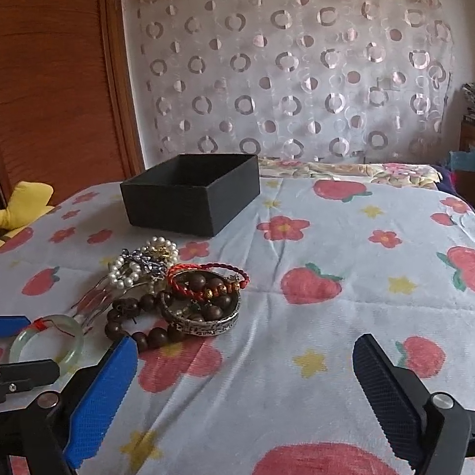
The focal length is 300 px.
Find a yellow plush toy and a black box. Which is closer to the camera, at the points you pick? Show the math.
Yellow plush toy: pixel (28, 203), depth ≈ 63.0 cm
Black box: pixel (193, 194), depth ≈ 28.9 cm
Depths: 28.9 < 63.0
Closer: black box
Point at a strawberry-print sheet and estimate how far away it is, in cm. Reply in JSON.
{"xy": [245, 445], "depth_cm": 13.2}
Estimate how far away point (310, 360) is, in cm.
17.5
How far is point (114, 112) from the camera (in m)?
1.21
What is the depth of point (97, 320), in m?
0.22
